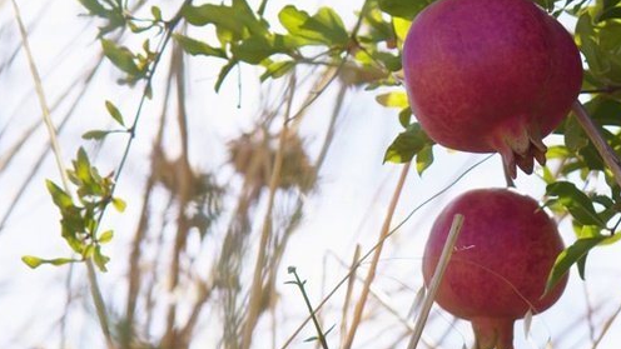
Input: Given the pomegranate at pixel (x=490, y=75) and the point at (x=511, y=218), return the one closer to the camera.
Output: The pomegranate at pixel (x=490, y=75)
Input: is the camera less than 40cm away from the point at (x=498, y=23)
Output: Nope
Input: distance from camera to the point at (x=487, y=104) (cm)?
Output: 73.4cm
Input: how far away is the point at (x=446, y=116) from the camera in this shot
Answer in cm.
Output: 74.7cm
Input: Distance from the point at (x=487, y=104) to the pomegranate at pixel (x=490, y=75) (cm)?
Output: 1.4cm
